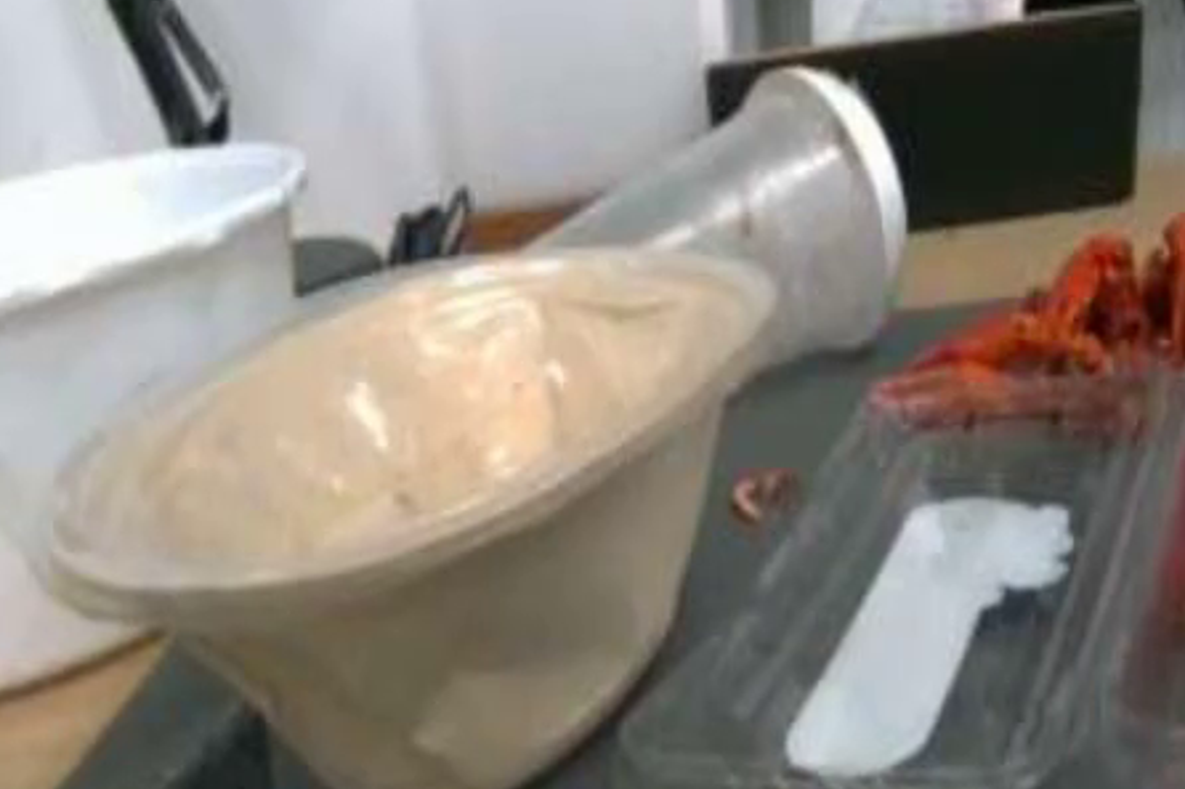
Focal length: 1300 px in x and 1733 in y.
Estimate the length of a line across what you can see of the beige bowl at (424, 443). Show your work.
True size: about 12.9 cm
Opposite edges: (275, 337), (671, 620)
Apparent size = sqrt((671 - 275)^2 + (620 - 337)^2) = 487 px
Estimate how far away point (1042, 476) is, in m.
0.383
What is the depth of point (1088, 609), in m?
0.310
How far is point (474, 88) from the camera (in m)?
0.770
